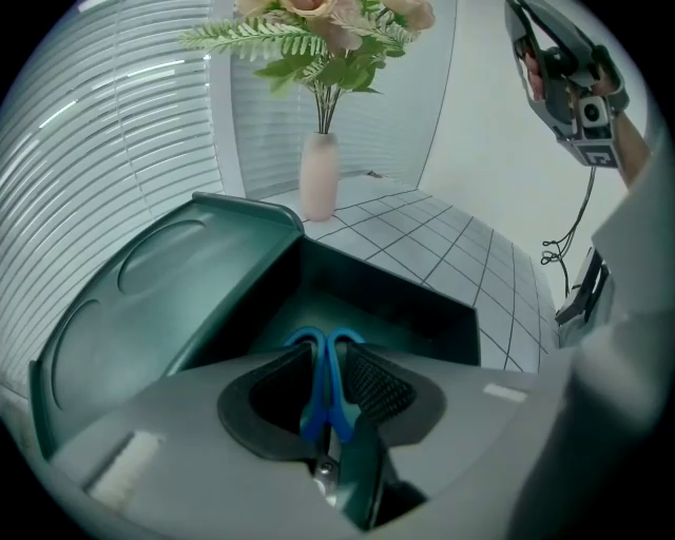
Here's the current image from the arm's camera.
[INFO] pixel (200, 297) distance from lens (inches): 2.7
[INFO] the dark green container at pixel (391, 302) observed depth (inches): 4.6
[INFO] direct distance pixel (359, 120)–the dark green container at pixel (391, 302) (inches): 20.2
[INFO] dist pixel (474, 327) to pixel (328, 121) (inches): 9.7
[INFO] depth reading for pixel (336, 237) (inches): 8.8
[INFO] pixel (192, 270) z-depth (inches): 3.1
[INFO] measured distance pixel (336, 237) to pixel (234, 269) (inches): 6.3
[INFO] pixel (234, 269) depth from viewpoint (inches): 3.3
